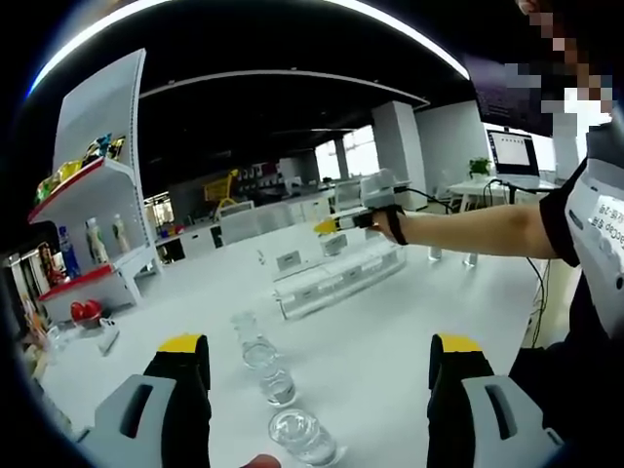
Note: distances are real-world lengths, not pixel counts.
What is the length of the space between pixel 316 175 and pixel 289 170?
2.663ft

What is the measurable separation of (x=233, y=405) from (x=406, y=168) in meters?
4.60

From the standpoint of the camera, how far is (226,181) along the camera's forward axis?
242.6 cm

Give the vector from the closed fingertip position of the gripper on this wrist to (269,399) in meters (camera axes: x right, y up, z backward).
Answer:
(-0.057, -0.146, -0.065)

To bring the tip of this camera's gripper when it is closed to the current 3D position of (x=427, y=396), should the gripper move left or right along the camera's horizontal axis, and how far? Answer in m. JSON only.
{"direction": "right", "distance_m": 0.134}

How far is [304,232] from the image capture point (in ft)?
3.44

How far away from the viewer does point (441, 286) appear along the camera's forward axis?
38.0 cm

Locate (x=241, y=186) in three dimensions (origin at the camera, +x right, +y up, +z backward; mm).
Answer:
(-1906, 1265, -4746)

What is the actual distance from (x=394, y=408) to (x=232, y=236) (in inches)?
46.34

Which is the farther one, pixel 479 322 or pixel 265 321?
pixel 265 321

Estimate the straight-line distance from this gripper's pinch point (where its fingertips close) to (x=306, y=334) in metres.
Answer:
0.24

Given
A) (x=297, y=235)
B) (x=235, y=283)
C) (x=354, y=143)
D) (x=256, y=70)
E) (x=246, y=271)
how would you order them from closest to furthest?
1. (x=235, y=283)
2. (x=246, y=271)
3. (x=297, y=235)
4. (x=256, y=70)
5. (x=354, y=143)

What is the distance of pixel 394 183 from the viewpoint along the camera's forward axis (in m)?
0.40

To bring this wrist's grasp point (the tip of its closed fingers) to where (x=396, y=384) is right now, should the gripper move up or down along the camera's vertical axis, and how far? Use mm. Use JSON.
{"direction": "down", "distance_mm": 136}

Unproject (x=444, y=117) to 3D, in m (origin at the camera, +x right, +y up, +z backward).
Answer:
(3.131, 3.001, -3.785)

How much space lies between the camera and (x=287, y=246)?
0.87m

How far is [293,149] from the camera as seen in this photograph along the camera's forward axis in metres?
5.30

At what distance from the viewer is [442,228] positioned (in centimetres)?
32.7

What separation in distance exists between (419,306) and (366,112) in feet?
17.59

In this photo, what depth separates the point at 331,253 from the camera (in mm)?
465

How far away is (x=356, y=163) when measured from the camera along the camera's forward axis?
17.821ft

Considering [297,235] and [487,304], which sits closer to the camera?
[487,304]

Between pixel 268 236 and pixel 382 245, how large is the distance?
729 mm

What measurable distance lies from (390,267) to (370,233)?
0.334 feet

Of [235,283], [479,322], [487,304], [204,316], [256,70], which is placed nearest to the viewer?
[479,322]

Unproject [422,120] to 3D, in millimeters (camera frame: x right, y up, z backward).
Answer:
(2776, 3130, -4337)

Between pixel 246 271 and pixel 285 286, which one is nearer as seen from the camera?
pixel 285 286
